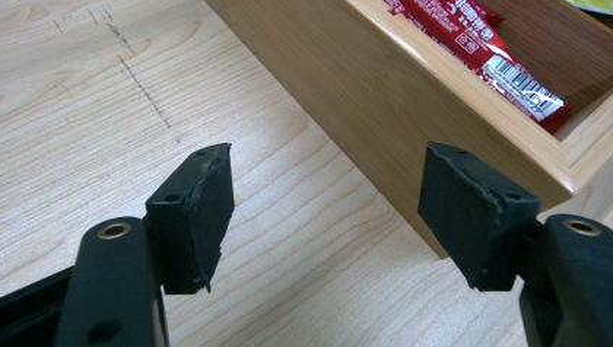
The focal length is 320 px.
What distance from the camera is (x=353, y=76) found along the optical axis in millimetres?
131

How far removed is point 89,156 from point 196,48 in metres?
0.088

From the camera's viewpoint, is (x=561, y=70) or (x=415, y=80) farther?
(x=561, y=70)

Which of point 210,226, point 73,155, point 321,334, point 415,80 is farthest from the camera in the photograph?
point 73,155

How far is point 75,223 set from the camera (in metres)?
0.138

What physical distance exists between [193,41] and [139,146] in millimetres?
80

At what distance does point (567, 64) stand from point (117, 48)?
0.762 ft

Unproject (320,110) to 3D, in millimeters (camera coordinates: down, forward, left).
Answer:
(-33, 166, -7)

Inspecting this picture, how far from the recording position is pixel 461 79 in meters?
0.099

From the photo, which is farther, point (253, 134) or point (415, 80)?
point (253, 134)

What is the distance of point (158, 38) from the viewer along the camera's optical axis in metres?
0.195

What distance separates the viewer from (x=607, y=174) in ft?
0.596

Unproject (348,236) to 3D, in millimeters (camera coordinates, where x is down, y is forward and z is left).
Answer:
(30, 148, -19)

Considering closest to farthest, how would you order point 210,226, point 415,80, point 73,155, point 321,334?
1. point 210,226
2. point 415,80
3. point 321,334
4. point 73,155

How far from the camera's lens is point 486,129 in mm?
94

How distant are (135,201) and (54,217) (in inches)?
1.30

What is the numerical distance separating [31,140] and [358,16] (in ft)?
0.538

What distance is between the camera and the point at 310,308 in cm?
13.2

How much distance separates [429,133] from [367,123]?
1.29 inches

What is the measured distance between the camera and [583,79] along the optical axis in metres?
0.132

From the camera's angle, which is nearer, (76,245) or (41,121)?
(76,245)

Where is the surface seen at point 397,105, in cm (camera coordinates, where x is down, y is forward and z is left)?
(-2.5, 11.8, -3.4)

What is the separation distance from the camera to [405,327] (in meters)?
0.132
